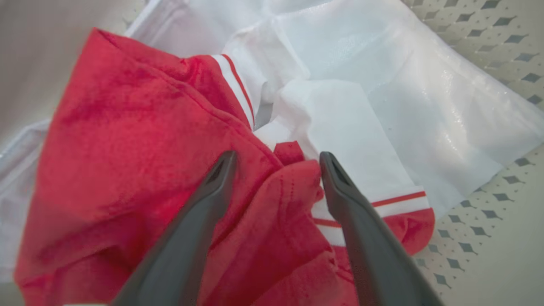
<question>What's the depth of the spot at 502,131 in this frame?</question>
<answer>Approx. 0.125 meters</answer>
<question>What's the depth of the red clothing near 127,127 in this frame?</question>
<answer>Approx. 0.081 meters</answer>
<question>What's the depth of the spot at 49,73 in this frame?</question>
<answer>Approx. 0.175 meters</answer>
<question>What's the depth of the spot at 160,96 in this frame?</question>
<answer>Approx. 0.085 meters</answer>
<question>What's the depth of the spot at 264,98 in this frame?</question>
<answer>Approx. 0.142 meters</answer>
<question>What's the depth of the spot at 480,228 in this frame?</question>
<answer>Approx. 0.119 meters</answer>
